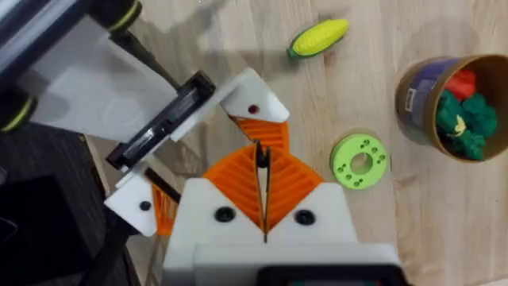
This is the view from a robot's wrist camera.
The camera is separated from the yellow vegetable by 39 centimeters.
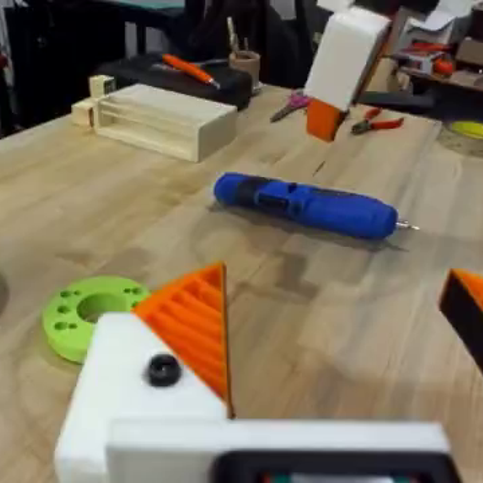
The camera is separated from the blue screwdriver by 51 centimeters.
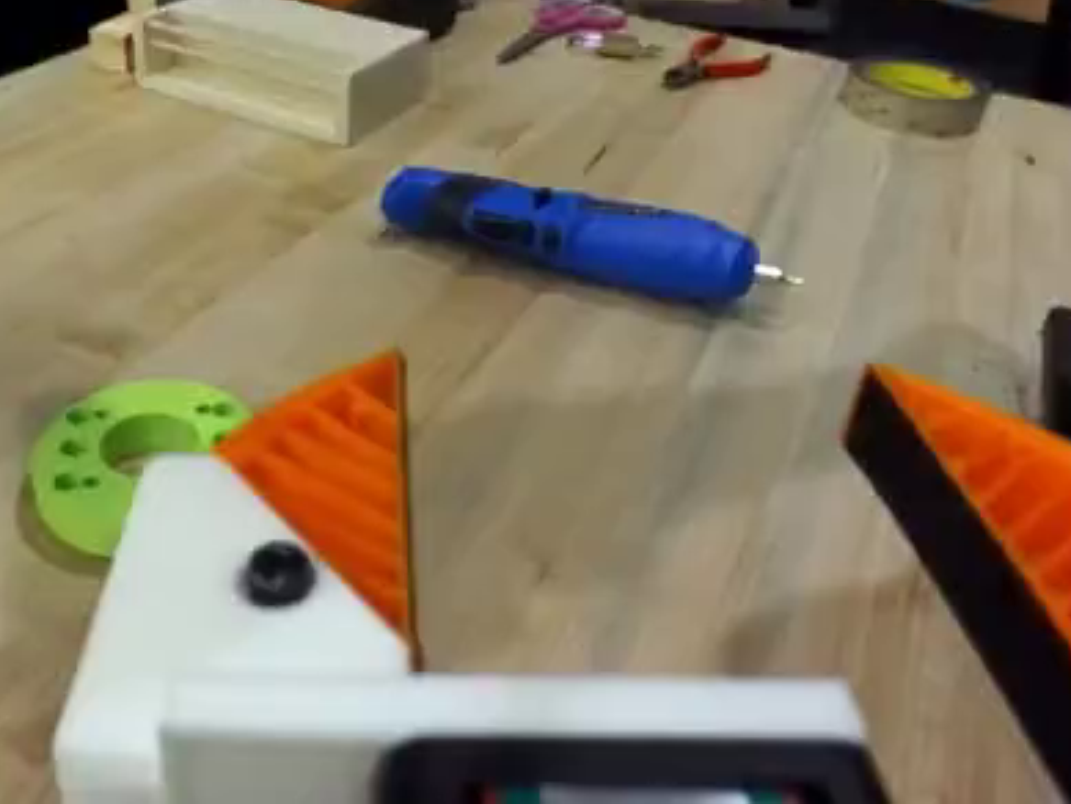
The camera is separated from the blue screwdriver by 51 centimeters.
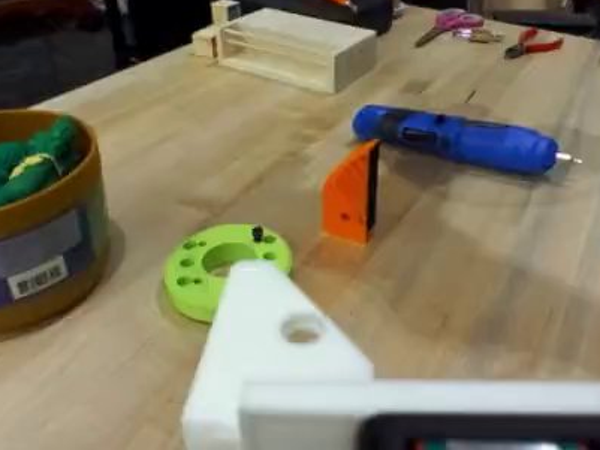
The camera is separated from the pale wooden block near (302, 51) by 69 centimeters.
